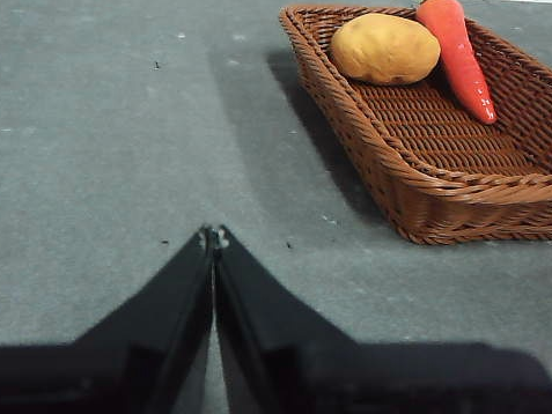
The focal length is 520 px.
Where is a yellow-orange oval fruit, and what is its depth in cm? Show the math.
Pixel: (381, 49)
Edges: (333, 37), (436, 62)
Apparent size = √((436 − 333)² + (62 − 37)²) = 106 px
Physical size ≈ 9.0 cm
Depth = focal length × physical size / apparent size = 520 × 9.0 / 106 = 44.2 cm
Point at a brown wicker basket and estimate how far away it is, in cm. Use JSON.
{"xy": [450, 177], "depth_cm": 26.5}
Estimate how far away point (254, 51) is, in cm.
54.9
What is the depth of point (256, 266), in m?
0.106
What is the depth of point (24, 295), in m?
0.257
